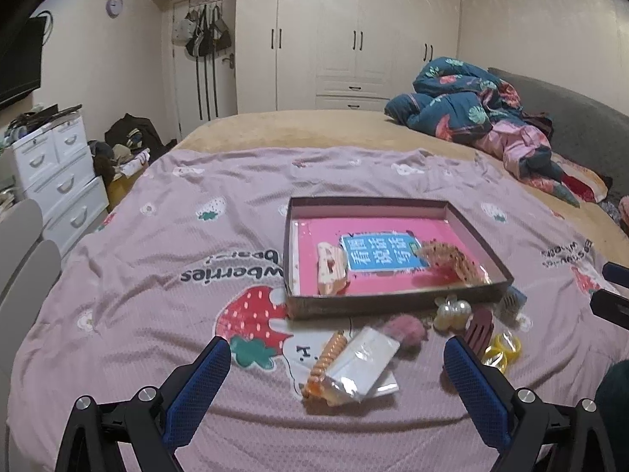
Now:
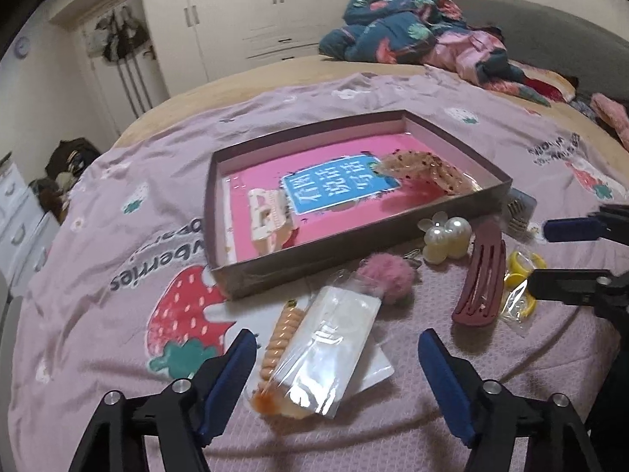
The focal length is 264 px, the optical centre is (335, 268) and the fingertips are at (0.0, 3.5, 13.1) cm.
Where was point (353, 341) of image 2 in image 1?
[378, 364]
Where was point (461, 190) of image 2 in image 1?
[473, 281]
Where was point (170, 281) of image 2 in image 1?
[240, 291]
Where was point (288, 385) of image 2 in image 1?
[334, 380]
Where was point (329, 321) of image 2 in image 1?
[366, 347]
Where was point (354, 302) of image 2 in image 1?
[384, 340]
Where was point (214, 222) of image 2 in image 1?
[288, 258]
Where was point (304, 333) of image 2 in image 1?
[348, 352]
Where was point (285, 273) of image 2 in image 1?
[338, 311]
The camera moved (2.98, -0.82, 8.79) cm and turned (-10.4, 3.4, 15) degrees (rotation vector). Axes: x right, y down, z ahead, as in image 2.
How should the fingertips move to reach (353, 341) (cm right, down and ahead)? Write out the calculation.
Match in image 1: (378, 364)
Lens distortion: too large to triangulate
Depth by eye ~ 13.9 cm
Right of the camera ~ 1.0 cm
Down from the camera ~ 4.0 cm
From the fingertips = (right, down, depth) - fingertips = (1.0, 4.0, 13.9) - (0.0, 3.5, 13.1) = (1.0, 0.5, 0.8) cm
Between the fingers? maybe
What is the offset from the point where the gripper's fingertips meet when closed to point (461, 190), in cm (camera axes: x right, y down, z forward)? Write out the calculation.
Match in image 1: (473, 281)
Lens distortion: too large to triangulate
Depth by eye ~ 21.9 cm
Right of the camera ~ 11.8 cm
Down from the camera ~ -7.3 cm
From the fingertips = (right, down, depth) - fingertips = (11.8, -7.3, 21.9) - (0.0, 3.5, 13.1) = (11.8, -10.8, 8.8) cm
Between the fingers? no
